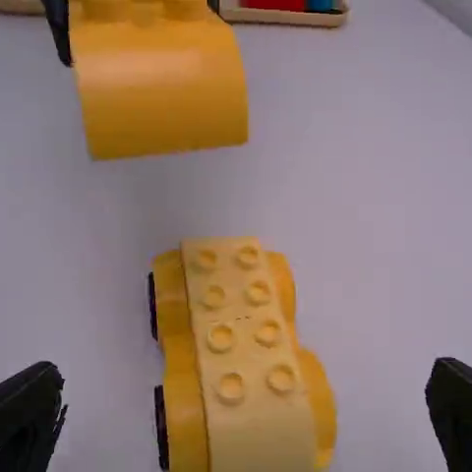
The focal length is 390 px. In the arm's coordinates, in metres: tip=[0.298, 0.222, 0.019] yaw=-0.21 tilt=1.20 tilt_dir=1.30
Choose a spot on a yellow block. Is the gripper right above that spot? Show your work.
Yellow block: pixel (158, 66)
Where the gripper would land: (236, 409)
Offset right in the picture ≈ -0.026 m
Offset up in the picture ≈ 0.037 m
Picture right, in the arm's axes = (cos(yaw), sin(yaw)) = (cos(-0.21), sin(-0.21)) = (0.978, -0.208)
Picture up, in the arm's axes = (-sin(yaw), cos(yaw)) = (0.208, 0.978)
Move = offset right · picture right + offset up · picture up = -0.026 · (0.978, -0.208) + 0.037 · (0.208, 0.978) = (-0.018, 0.042) m
Goal = tip + move = (0.298, 0.222) + (-0.018, 0.042) = (0.280, 0.264) m
Distance to move = √((-0.018)² + 0.042²) = 0.046 m
Lined up (within 0.02 m)? 0.046 ≥ 0.02, so no
